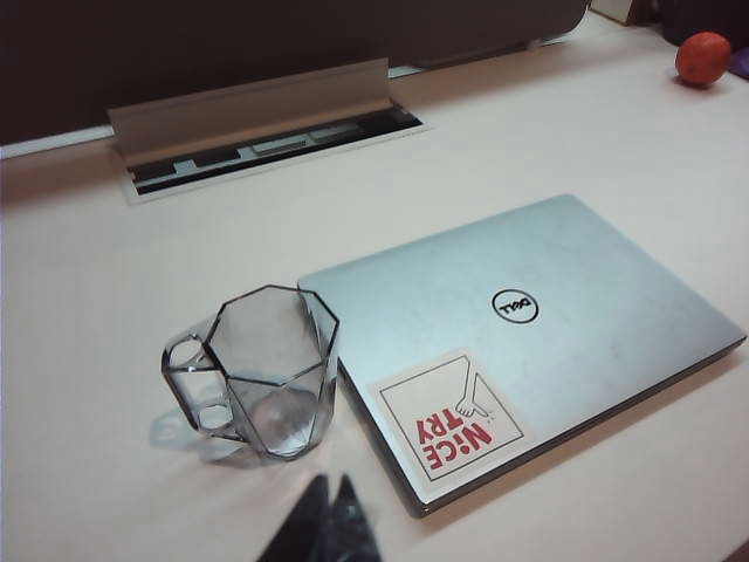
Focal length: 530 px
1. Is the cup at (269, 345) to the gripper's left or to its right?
I'm going with left.
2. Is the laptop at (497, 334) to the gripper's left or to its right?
I'm going with right.
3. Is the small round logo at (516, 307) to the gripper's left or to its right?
I'm going with right.
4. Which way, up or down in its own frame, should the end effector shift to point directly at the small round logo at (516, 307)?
Go down.
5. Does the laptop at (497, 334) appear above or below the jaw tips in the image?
In the image, the laptop at (497, 334) is above the jaw tips.
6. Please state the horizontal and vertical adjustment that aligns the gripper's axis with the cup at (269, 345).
The in-plane displacement from the gripper axis to the cup at (269, 345) amounts to 75 mm to the left and 144 mm down.
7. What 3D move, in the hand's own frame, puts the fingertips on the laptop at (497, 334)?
It's 100 mm to the right, 171 mm down and 299 mm forward in the gripper's frame.
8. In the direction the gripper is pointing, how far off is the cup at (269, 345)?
Approx. 244 mm.
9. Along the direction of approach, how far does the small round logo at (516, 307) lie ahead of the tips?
Approx. 330 mm.
